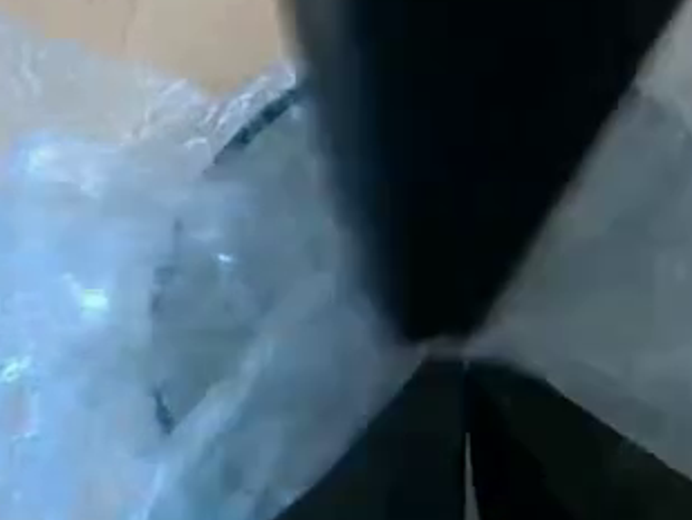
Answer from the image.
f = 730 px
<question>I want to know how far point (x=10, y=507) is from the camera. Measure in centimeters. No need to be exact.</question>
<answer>18 cm.</answer>
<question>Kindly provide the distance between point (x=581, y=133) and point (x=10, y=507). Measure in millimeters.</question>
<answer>170 mm.</answer>
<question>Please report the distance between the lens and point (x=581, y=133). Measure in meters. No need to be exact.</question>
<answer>0.08 m.</answer>
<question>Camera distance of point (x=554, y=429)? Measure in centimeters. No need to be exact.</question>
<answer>8 cm.</answer>
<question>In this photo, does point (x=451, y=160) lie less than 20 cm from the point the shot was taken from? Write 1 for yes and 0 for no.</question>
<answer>1</answer>
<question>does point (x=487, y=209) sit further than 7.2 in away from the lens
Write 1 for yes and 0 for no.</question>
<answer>0</answer>
